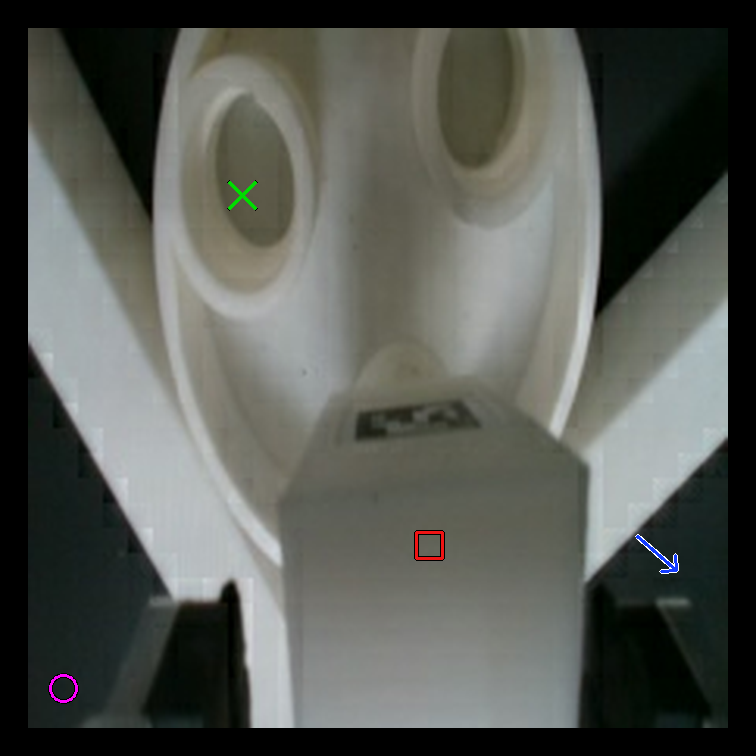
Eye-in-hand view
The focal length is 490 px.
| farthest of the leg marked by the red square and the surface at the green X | The surface at the green X |
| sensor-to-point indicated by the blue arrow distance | 17.3 centimeters |
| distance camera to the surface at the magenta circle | 16.7 centimeters |
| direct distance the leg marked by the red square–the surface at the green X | 9.3 centimeters |
